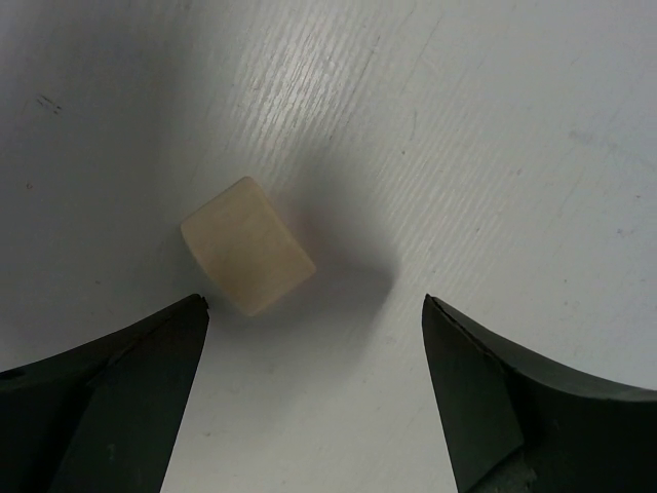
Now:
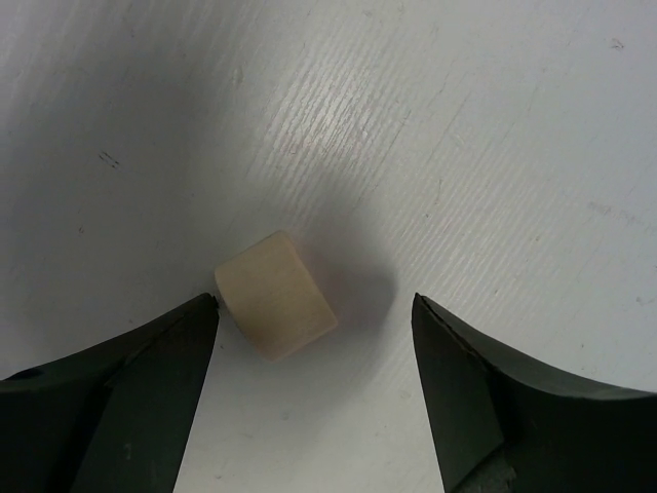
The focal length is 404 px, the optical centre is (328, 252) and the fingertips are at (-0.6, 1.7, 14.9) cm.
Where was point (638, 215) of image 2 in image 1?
[620, 142]
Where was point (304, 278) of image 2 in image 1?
[276, 225]
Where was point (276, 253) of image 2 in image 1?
[245, 200]
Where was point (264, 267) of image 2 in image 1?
[232, 215]
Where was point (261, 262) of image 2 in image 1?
[229, 210]
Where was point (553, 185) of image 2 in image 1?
[533, 114]
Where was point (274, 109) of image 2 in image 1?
[231, 39]
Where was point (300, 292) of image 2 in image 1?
[272, 239]
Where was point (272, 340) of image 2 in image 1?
[247, 291]
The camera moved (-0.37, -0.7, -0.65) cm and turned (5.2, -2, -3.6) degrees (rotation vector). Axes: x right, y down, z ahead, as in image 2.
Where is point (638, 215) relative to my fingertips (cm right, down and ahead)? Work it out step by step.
Same point in image 1: (620, 142)
Lens distortion: small
Corrected for the turn = (620, 142) rotated by (-5.2, 2, 3.6) degrees = (642, 197)
Shift in y = 197 - 215 = -18 px
Pixels from centre = 197 - 252 = -55 px
Depth = (focal length × move down - pixels from centre × move ahead) / shift = (404 × (-0.7) - (-55) × (-0.65)) / (-18) = (-282.8 - 35.75) / (-18) = -318.55 / (-18) = 17.7 cm
Right of the camera ≈ 13.8 cm
Down from the camera ≈ -1.7 cm
From the fingertips = (right, down, depth) - fingertips = (13.8, -1.7, 17.7) - (-0.6, 1.7, 14.9) = (14.4, -3.4, 2.8) cm
Between the fingers? no
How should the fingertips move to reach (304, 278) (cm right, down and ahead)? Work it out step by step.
Same point in image 1: (276, 225)
Lens distortion: small
Corrected for the turn = (276, 225) rotated by (-5.2, 2, 3.6) degrees = (291, 259)
Shift in y = 259 - 278 = -19 px
Pixels from centre = 259 - 252 = 7 px
Depth = (focal length × move down - pixels from centre × move ahead) / shift = (404 × (-0.7) - 7 × (-0.65)) / (-19) = (-282.8 - (-4.55)) / (-19) = -278.25 / (-19) = 14.6 cm
Right of the camera = (x - centre x) × depth / focal length = (304 - 328) × 14.6 / 404 = -0.9 cm
Down from the camera = (y - centre y) × depth / focal length = (278 - 252) × 14.6 / 404 = 0.9 cm
From the fingertips = (right, down, depth) - fingertips = (-0.9, 0.9, 14.6) - (-0.6, 1.7, 14.9) = (-0.3, -0.8, -0.3) cm
Between the fingers? yes
